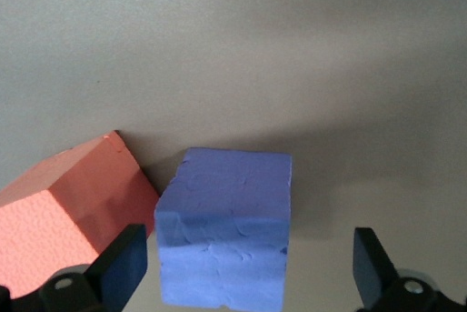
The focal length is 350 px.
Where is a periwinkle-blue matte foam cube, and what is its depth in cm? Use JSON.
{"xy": [222, 213], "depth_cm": 15.5}
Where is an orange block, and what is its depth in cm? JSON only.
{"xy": [50, 222], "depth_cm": 15.3}
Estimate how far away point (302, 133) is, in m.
0.199
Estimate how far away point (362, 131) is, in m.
0.197
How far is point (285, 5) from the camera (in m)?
0.174
